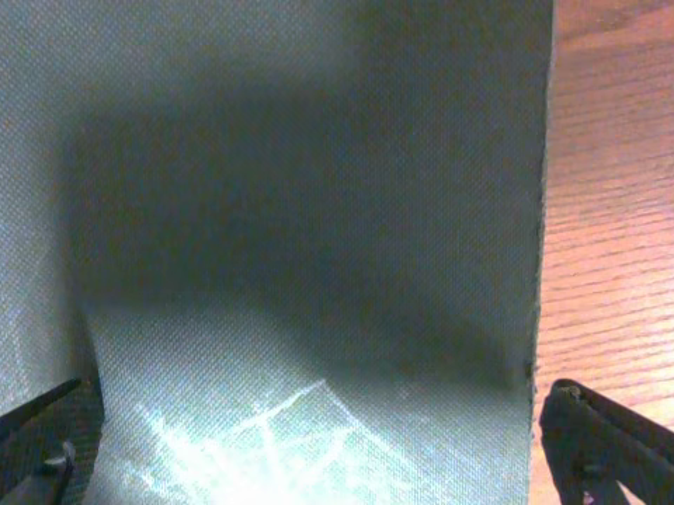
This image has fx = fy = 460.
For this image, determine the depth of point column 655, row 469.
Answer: 6.6 centimetres
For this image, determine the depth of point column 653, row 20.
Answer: 17.2 centimetres
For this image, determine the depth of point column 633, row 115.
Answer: 17.8 centimetres
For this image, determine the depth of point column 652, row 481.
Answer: 6.6 centimetres
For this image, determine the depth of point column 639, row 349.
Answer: 19.8 centimetres
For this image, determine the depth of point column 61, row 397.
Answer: 8.2 centimetres
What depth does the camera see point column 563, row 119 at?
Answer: 17.6 centimetres
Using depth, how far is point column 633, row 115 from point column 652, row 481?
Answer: 15.7 centimetres
